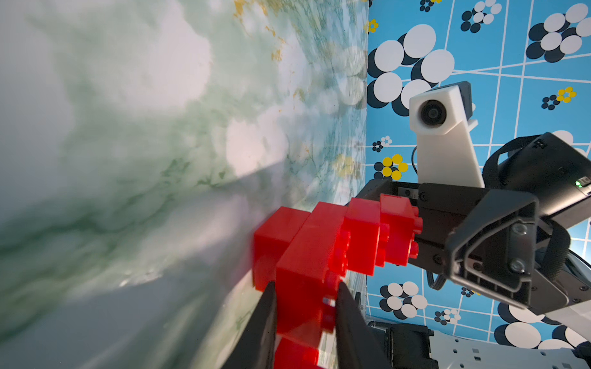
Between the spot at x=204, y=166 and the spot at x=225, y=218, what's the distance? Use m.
roughly 0.024m

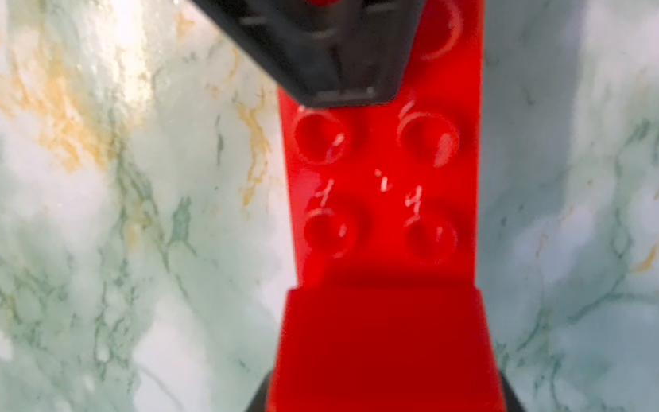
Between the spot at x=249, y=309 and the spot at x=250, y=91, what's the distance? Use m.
roughly 0.059m

